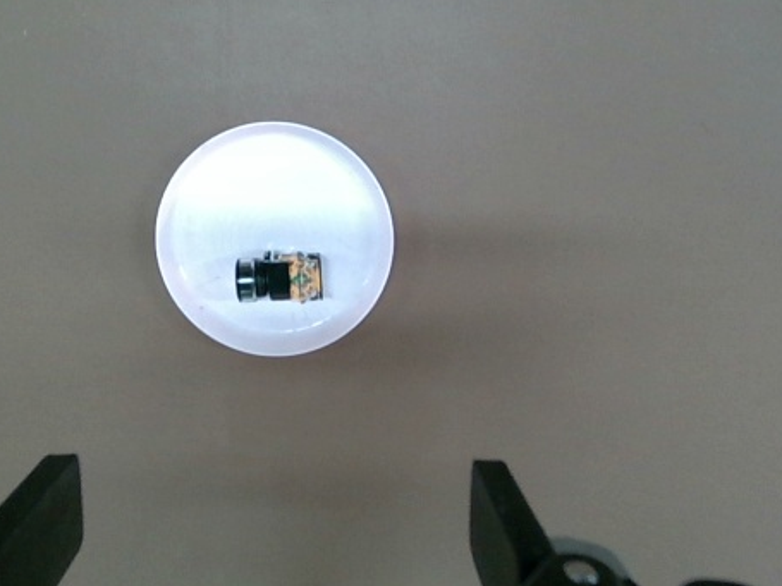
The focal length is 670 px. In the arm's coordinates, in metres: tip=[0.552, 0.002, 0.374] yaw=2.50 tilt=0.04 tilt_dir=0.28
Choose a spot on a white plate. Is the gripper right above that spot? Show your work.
White plate: pixel (281, 188)
Where the gripper would land: (317, 242)
Offset right in the picture ≈ -0.029 m
Offset up in the picture ≈ 0.043 m
Picture right, in the arm's axes = (cos(yaw), sin(yaw)) = (cos(2.50), sin(2.50)) = (-0.801, 0.598)
Picture up, in the arm's axes = (-sin(yaw), cos(yaw)) = (-0.598, -0.801)
Move = offset right × picture right + offset up × picture up = -0.029 × (-0.801, 0.598) + 0.043 × (-0.598, -0.801) = (-0.002, -0.052) m
Goal = tip + move = (0.552, 0.002) + (-0.002, -0.052) = (0.550, -0.050) m
Distance to move = √((-0.002)² + (-0.052)²) = 0.052 m
Lined up (within 0.02 m)? 0.052 ≥ 0.02, so no
